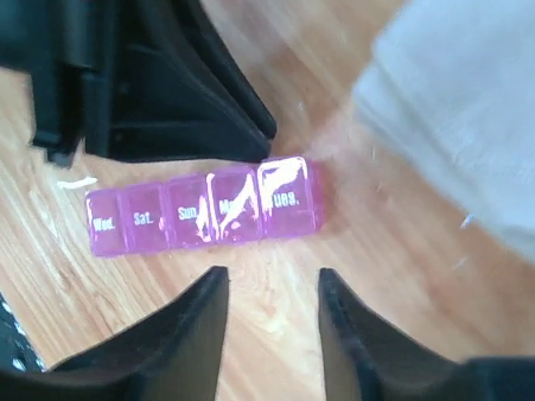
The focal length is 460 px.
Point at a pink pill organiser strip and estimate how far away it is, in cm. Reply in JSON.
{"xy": [241, 203], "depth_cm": 23.8}
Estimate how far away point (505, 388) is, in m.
0.033
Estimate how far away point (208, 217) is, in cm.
24.6
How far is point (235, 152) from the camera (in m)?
0.225
